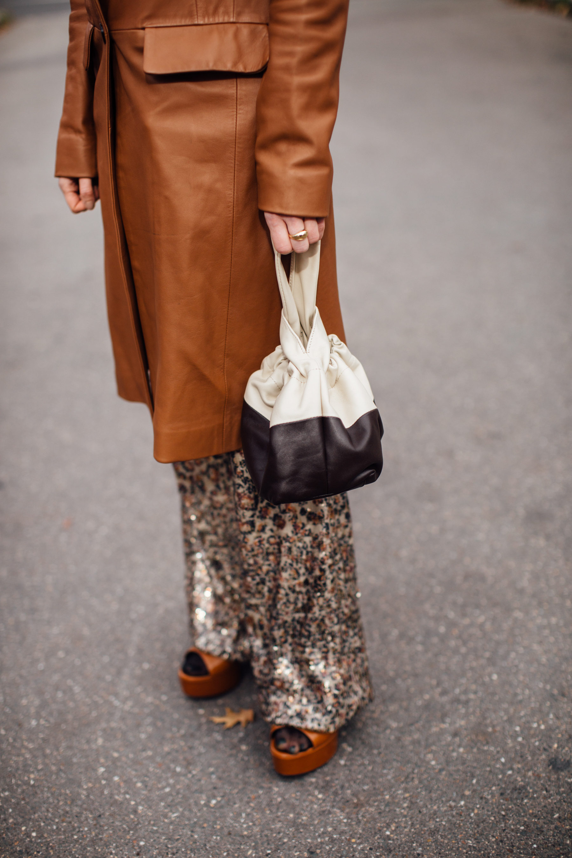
Lengthwise, the coat pocket flap at (206, 48) comes in at around 0.16 m.
Lengthwise, the drawstring pouch handbag at (308, 404) comes in at around 0.33 m.
Lengthwise, the dark brown leather bag bottom at (309, 456) comes in at around 0.18 m.
